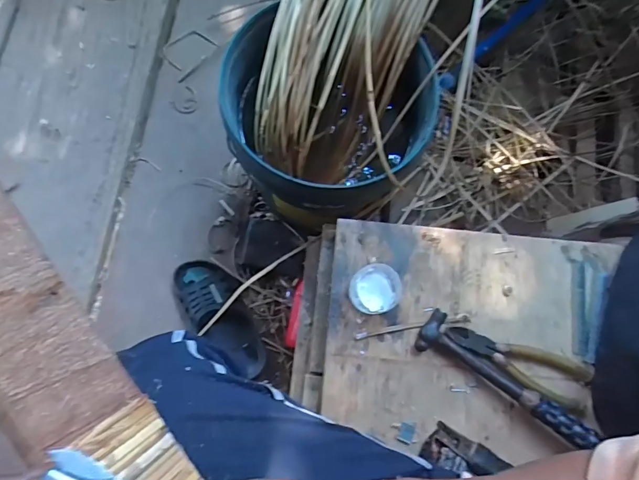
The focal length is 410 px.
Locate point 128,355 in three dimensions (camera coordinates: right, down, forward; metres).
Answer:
(-0.166, 0.100, 0.358)

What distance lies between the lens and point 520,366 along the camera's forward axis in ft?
1.610

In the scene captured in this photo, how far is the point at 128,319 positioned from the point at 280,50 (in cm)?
57.3

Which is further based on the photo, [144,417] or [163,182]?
[163,182]

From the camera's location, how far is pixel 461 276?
1.671ft

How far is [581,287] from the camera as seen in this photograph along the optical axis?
1.646ft

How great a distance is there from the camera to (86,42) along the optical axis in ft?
3.004

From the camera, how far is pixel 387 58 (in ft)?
1.996

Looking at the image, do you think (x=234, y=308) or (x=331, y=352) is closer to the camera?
(x=331, y=352)

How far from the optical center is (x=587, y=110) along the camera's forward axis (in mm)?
899

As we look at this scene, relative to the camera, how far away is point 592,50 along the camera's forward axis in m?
0.889

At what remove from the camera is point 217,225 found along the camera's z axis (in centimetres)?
82.7

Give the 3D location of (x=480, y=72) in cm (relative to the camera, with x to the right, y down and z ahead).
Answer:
(39.0, -40.7, 100.4)

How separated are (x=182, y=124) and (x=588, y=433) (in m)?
0.855

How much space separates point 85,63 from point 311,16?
59.7 centimetres

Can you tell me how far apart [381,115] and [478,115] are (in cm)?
37.5

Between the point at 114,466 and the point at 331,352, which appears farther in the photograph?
the point at 331,352

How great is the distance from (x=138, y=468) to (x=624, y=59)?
107.9 cm

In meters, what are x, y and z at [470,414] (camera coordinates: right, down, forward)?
(0.174, 0.200, 0.476)

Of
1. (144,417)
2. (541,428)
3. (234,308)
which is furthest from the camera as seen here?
(234,308)

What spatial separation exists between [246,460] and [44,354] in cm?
16.3

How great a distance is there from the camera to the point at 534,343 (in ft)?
1.624

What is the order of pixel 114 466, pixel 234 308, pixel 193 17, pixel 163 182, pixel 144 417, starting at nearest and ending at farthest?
pixel 114 466
pixel 144 417
pixel 234 308
pixel 163 182
pixel 193 17
